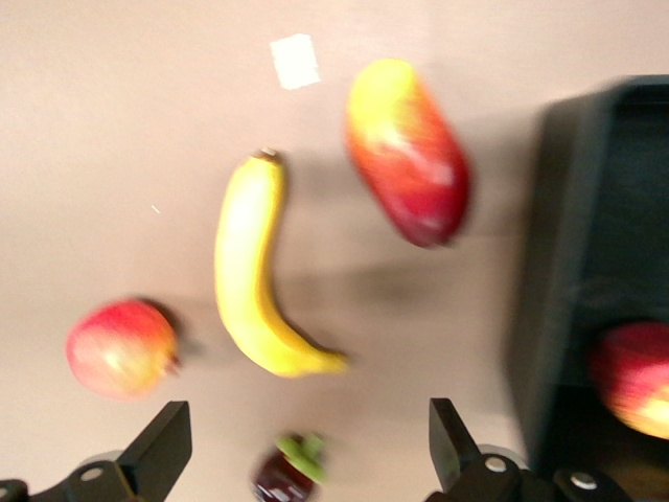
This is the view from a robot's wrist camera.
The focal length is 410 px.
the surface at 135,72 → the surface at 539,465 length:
393 mm
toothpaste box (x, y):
can't see any toothpaste box
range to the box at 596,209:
281 mm
